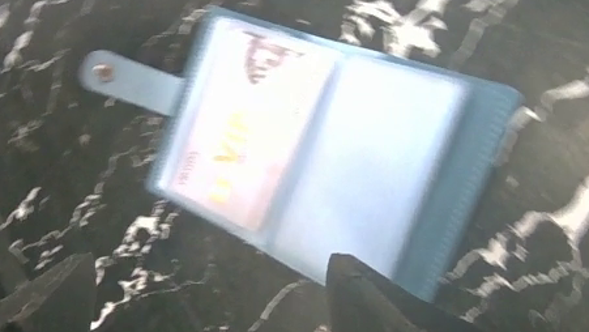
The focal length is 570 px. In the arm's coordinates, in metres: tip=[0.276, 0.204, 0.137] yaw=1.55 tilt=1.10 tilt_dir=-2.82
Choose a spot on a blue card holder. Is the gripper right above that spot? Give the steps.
Blue card holder: pixel (329, 148)
Going straight down, the gripper lands at: (361, 263)
Gap right in the image: about -0.006 m
Gap up in the image: about 0.050 m
Image right, in the arm's axes = (cos(yaw), sin(yaw)) = (cos(1.55), sin(1.55)) = (0.021, 1.000)
Image up, in the arm's axes = (-sin(yaw), cos(yaw)) = (-1.000, 0.021)
Move = gap right * image right + gap up * image up = -0.006 * (0.021, 1.000) + 0.050 * (-1.000, 0.021) = (-0.050, -0.005) m
Goal = tip + move = (0.276, 0.204) + (-0.050, -0.005) = (0.226, 0.199) m
Length of the move = sqrt((-0.050)^2 + (-0.005)^2) = 0.050 m
Lined up (within 0.02 m)? 0.050 >= 0.02, so no
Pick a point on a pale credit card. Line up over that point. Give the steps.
Pale credit card: pixel (264, 69)
Going straight down, the gripper lands at: (361, 263)
Gap right in the image: about -0.037 m
Gap up in the image: about 0.091 m
Image right, in the arm's axes = (cos(yaw), sin(yaw)) = (cos(1.55), sin(1.55)) = (0.021, 1.000)
Image up, in the arm's axes = (-sin(yaw), cos(yaw)) = (-1.000, 0.021)
Move = gap right * image right + gap up * image up = -0.037 * (0.021, 1.000) + 0.091 * (-1.000, 0.021) = (-0.092, -0.035) m
Goal = tip + move = (0.276, 0.204) + (-0.092, -0.035) = (0.184, 0.169) m
Length of the move = sqrt((-0.092)^2 + (-0.035)^2) = 0.098 m
Lined up before the move (within 0.02 m)? 0.098 >= 0.02, so no
